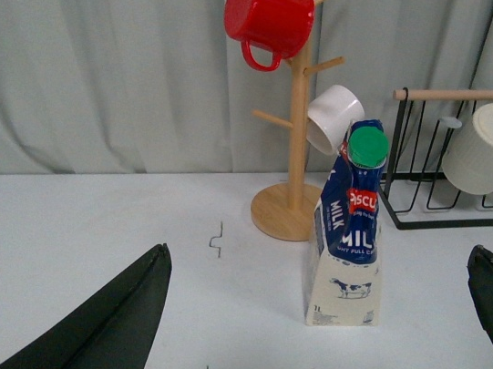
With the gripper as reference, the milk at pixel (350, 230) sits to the right.
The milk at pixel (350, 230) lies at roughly 28.9 cm from the camera.
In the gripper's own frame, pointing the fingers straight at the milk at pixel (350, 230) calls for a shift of 4.7 cm to the right and 11.6 cm down.
